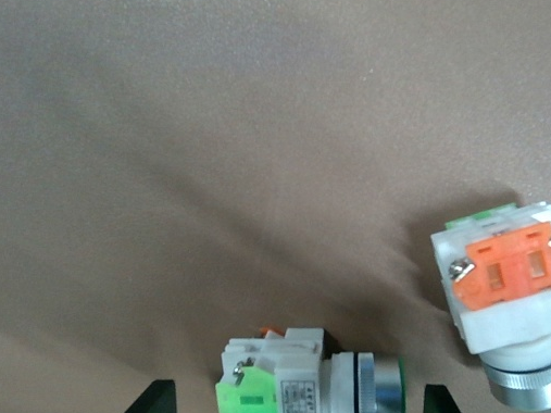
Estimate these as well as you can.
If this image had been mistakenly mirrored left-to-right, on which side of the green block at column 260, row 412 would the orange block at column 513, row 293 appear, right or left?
left
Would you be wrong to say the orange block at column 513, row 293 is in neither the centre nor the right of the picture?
yes
